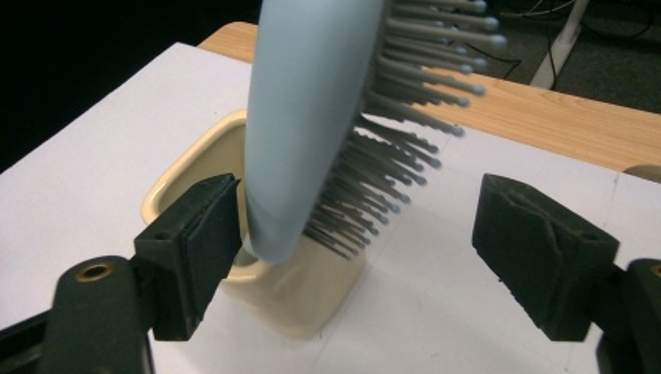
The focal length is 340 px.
**Question:** Can you tell how far the spot at (108, 217) is from the camera?
**Answer:** approximately 11.8 inches

**Question:** At what distance from the camera does the spot at (513, 348) appear?
**Answer:** approximately 7.5 inches

**Question:** How far away from the viewer does the spot at (563, 127) sit?
**Answer:** approximately 11.8 inches

**Question:** Estimate how far from the lens the spot at (644, 55) is.
**Answer:** approximately 49.2 inches

**Question:** Can you tell if the spot at (549, 217) is more than 2 inches away from the camera? (Y/N)
**Answer:** Y

**Question:** From the camera, how far is the spot at (289, 151)?
**Answer:** approximately 3.7 inches

**Question:** Find the distance between the spot at (206, 108) and the camera.
**Answer:** approximately 14.7 inches

